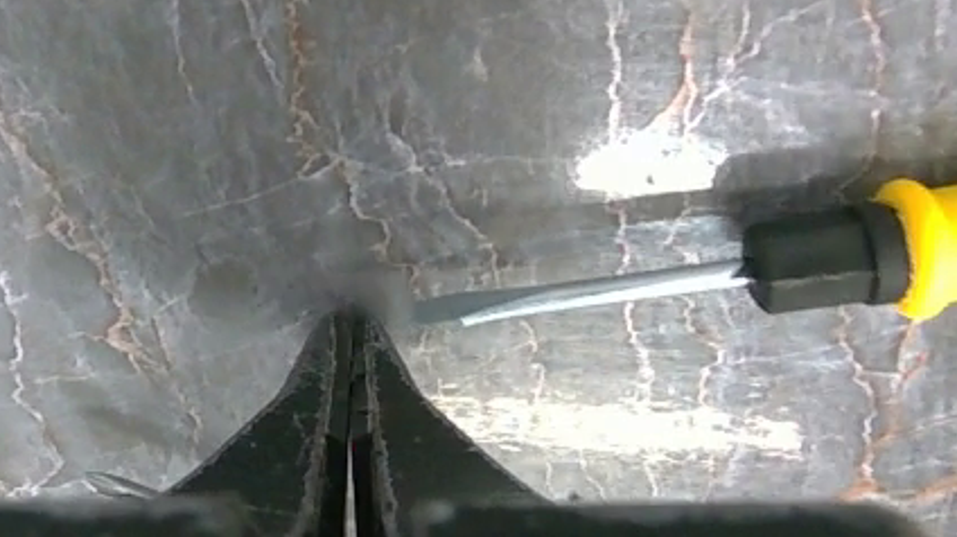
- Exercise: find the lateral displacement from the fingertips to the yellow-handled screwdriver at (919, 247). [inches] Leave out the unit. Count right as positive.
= 3.1
